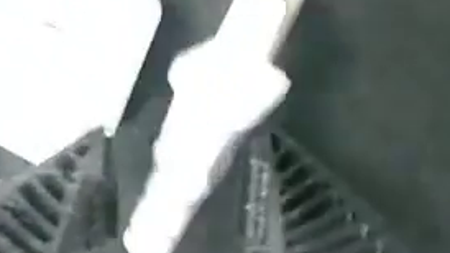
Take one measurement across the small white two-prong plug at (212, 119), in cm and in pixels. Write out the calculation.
True size ≈ 1.5 cm
Endpoints: (170, 89), (244, 142)
Size in the image = √((244 - 170)² + (142 - 89)²) = 91 px
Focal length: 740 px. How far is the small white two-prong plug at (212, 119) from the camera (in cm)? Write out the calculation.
Depth = focal length × true size / size in the image = 740 × 1.5 / 91 = 12.2 cm
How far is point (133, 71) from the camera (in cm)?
12.4
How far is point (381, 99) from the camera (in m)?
0.128
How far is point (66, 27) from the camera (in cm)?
12.3
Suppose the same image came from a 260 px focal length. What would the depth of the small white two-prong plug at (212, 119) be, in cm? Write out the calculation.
Depth = focal length × true size / size in the image = 260 × 1.5 / 91 = 4.3 cm
